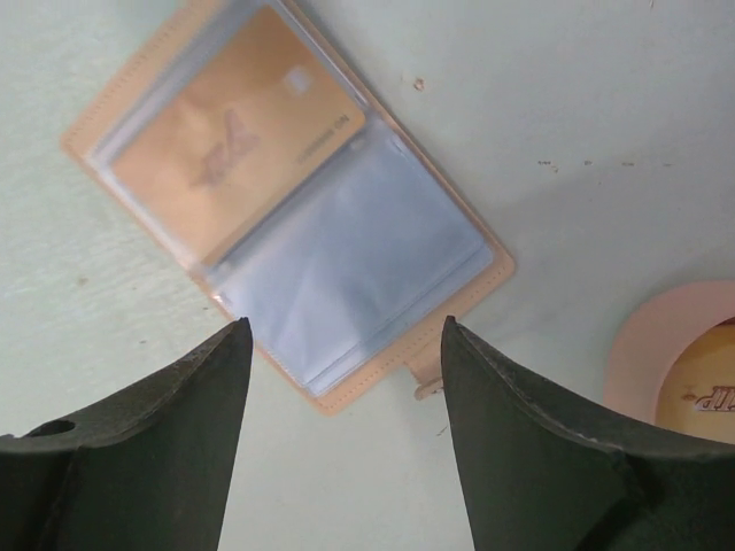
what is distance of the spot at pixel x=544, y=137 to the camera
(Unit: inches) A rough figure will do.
8 in
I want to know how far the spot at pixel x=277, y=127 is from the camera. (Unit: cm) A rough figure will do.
18 cm
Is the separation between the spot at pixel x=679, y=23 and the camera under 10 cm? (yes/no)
no
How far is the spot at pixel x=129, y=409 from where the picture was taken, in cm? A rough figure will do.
8 cm
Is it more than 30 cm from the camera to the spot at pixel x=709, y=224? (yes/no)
no
